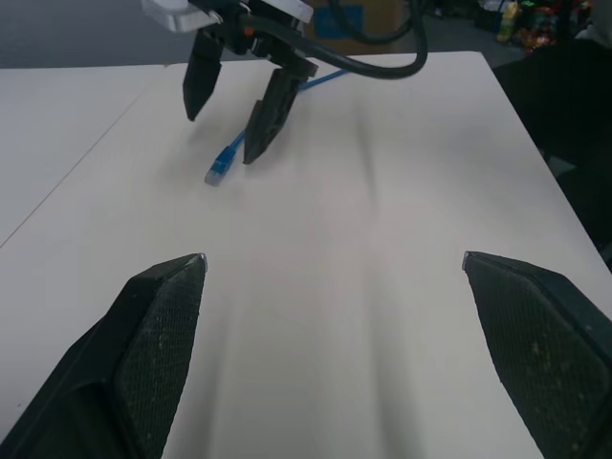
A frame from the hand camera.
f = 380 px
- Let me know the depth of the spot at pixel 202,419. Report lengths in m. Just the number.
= 0.178
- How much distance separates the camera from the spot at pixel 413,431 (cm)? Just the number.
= 16.6
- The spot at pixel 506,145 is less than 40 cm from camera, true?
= Yes.
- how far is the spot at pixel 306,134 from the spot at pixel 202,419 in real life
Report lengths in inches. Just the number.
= 10.5
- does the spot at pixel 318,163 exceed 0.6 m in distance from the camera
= No.
